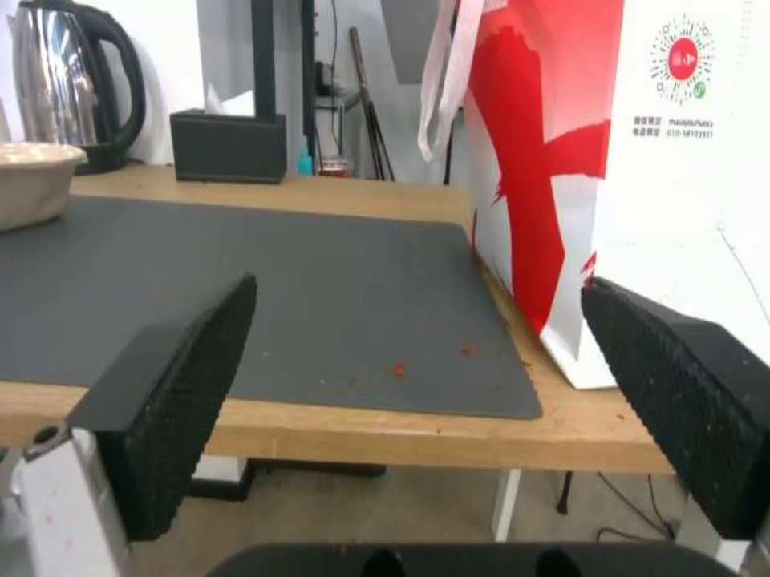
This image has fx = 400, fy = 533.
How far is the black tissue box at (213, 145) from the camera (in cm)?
74.7
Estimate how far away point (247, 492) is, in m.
1.225
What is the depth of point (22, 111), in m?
0.724
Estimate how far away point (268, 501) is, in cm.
121.2
